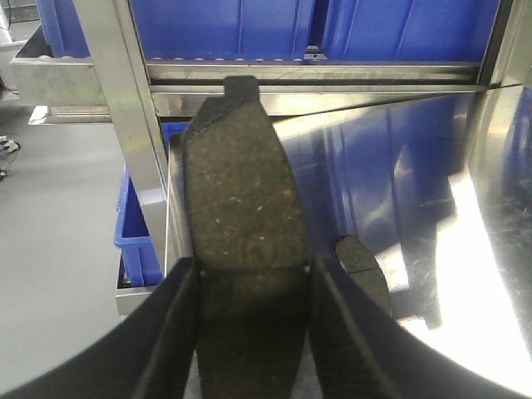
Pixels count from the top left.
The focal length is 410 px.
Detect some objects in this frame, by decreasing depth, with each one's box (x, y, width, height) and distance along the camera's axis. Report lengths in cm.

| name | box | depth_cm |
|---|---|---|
| blue plastic bin | [115, 123, 74, 164] | 90.7 |
| blue plastic bin | [313, 0, 186, 62] | 71.2 |
| blue plastic bin | [37, 0, 278, 60] | 69.8 |
| metal shelving rack | [12, 0, 520, 269] | 58.8 |
| dark brown shoe insole | [184, 78, 126, 321] | 10.8 |

